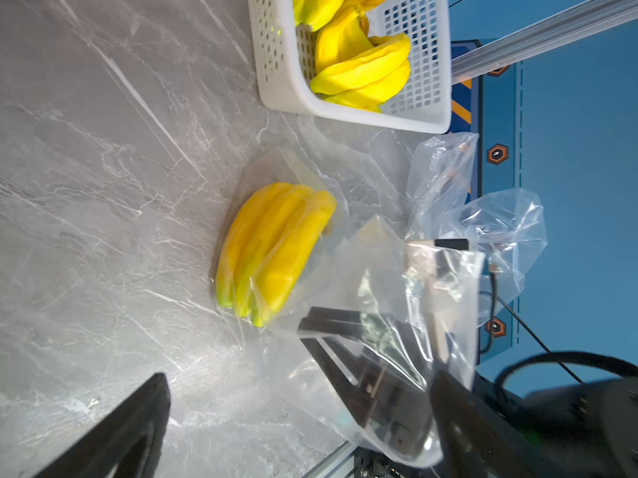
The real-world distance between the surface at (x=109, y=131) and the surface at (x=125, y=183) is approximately 4.1 centimetres.
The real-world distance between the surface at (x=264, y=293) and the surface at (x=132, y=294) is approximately 11.9 centimetres.
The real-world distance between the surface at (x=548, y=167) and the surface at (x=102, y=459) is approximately 80.4 centimetres.
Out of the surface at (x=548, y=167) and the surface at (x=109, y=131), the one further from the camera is the surface at (x=548, y=167).
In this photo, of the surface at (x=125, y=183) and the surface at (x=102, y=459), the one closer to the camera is the surface at (x=102, y=459).
